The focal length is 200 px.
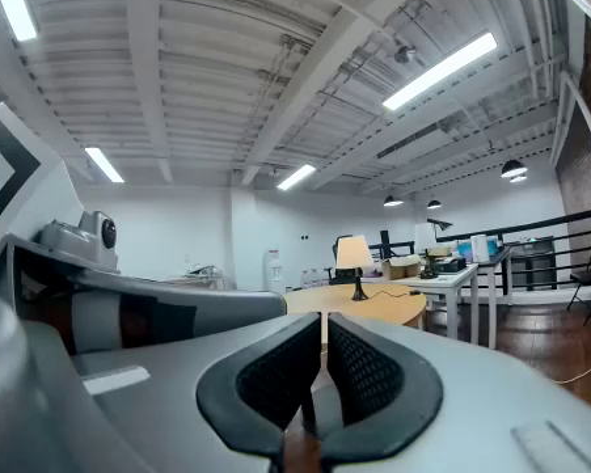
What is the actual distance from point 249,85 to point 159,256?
3.482 m

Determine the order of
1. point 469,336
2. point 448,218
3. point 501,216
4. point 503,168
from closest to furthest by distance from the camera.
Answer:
point 469,336 < point 503,168 < point 501,216 < point 448,218

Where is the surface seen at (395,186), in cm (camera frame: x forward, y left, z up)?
(535.4, -300.4, 148.5)

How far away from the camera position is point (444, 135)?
2.470 meters

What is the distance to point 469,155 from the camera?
357.2 cm

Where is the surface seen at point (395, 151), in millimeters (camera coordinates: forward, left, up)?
(3174, -1846, 1586)

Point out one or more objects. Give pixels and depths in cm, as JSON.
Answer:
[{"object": "lamp", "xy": [353, 256], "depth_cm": 101.1}]

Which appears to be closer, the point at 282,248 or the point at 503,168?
the point at 503,168

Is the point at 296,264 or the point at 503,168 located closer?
the point at 503,168

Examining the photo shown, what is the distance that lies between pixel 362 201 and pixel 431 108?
157.26 inches

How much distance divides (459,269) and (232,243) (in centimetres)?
400.8

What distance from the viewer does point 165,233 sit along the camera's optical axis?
3.717 metres

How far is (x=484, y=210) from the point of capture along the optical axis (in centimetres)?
376.2

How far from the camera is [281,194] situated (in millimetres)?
4929

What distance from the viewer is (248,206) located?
14.556 ft

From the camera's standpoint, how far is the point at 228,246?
14.200ft

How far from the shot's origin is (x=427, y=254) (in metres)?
1.169

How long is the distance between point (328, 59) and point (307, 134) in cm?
187.0
